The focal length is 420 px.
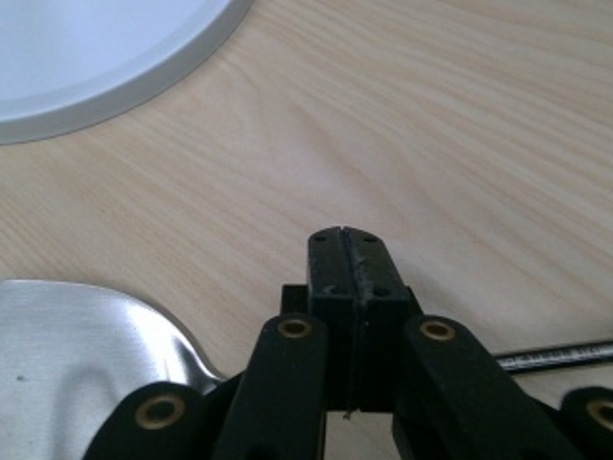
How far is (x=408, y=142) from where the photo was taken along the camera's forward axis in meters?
0.156

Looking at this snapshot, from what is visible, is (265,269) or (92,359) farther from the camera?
(265,269)

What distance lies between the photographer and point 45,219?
5.81 inches

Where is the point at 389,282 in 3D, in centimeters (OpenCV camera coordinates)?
(1.6, 1.0, 7.8)

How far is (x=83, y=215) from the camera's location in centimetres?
14.8

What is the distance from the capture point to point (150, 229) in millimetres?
145

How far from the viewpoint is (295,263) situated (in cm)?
13.8

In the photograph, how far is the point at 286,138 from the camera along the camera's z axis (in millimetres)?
159

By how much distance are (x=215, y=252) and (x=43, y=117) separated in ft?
0.286

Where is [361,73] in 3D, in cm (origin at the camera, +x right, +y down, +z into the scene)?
(2.2, -6.4, 17.1)

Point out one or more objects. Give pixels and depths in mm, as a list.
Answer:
- shiny blade (20, 368): 108 mm
- shaft (604, 349): 119 mm

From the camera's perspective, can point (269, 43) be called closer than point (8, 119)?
No

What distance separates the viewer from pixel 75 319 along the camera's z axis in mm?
112

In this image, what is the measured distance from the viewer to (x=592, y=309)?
12.9 centimetres

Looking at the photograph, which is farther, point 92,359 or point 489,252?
point 489,252

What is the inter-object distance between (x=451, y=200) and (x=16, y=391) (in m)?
0.146

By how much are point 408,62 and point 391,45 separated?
0.012 metres
